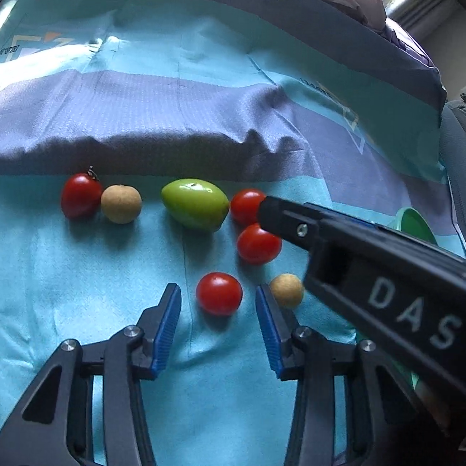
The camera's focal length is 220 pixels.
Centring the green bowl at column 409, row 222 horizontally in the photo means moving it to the left.
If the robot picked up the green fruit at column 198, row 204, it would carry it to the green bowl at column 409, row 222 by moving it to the right in the frame.
